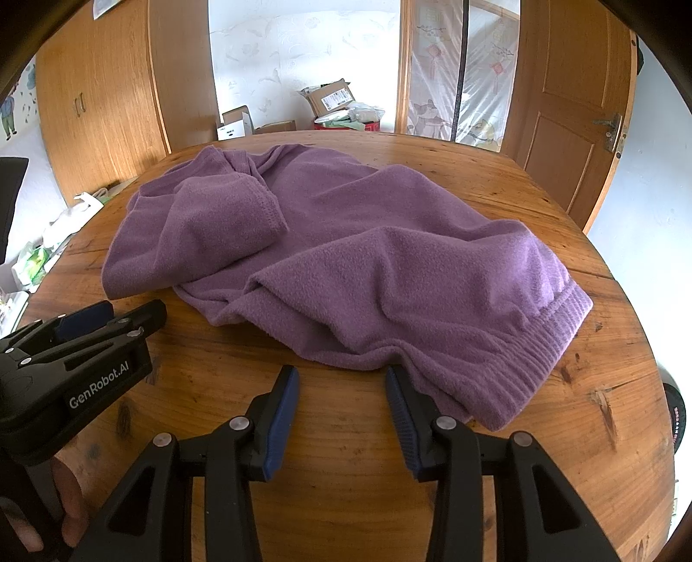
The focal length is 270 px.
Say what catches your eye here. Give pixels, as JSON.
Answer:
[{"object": "ribbed hem", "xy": [549, 341]}]

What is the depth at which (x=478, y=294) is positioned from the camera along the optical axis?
0.425 ft

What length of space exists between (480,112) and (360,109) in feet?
3.191

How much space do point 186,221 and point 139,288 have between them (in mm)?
65

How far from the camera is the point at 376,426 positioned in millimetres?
111

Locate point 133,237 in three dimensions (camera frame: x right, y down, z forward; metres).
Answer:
(-0.181, -0.056, 0.170)

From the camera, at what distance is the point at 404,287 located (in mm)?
137

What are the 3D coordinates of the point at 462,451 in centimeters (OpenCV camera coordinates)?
(3.4, 4.3, 6.3)

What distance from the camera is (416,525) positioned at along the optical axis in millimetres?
79

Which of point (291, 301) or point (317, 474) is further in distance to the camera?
point (291, 301)

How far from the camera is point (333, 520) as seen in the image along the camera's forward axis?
8.2 cm

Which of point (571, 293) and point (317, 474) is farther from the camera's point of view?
point (571, 293)

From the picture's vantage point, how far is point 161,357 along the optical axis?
0.431 ft

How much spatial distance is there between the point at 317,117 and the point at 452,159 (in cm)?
99.6

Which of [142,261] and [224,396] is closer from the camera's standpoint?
[224,396]

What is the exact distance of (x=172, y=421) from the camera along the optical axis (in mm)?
107

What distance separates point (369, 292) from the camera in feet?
0.446

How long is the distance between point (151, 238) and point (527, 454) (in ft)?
0.889
